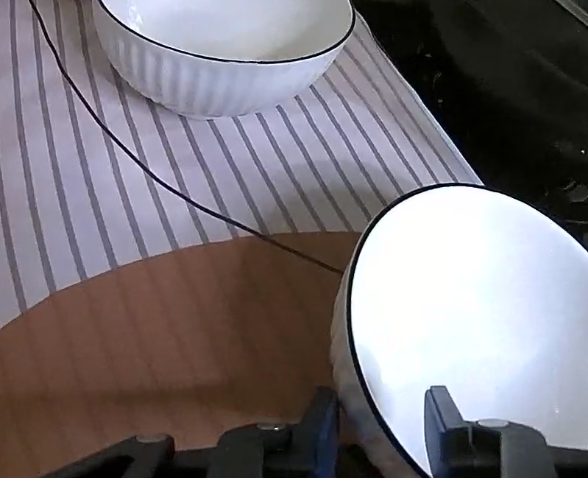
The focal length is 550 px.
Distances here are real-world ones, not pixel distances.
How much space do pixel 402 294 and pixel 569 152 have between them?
185 millimetres

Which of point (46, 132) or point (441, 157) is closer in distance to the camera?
point (46, 132)

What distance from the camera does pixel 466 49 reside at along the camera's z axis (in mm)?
303

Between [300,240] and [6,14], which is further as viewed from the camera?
[6,14]

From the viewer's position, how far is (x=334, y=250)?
0.774 feet

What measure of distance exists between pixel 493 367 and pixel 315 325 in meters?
0.070

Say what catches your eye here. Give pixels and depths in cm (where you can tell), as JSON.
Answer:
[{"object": "black lidded wok", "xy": [578, 32], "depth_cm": 24.3}, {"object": "white ribbed bowl", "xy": [503, 318], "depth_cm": 19.4}, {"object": "thin black cable", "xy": [139, 163]}]

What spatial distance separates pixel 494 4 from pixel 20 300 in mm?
275

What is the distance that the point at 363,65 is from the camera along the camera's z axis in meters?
0.319

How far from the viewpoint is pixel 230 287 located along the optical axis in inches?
8.34

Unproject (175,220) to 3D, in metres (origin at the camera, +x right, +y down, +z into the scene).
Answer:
(-0.049, -0.008, 0.222)

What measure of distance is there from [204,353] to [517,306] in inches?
4.62

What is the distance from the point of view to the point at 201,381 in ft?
0.613

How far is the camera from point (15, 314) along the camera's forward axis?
180 mm

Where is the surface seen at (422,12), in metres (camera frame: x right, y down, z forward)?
(0.081, -0.152, 0.339)

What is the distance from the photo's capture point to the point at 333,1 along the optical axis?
251 millimetres

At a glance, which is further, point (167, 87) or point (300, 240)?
point (300, 240)

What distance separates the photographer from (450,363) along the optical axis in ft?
0.622
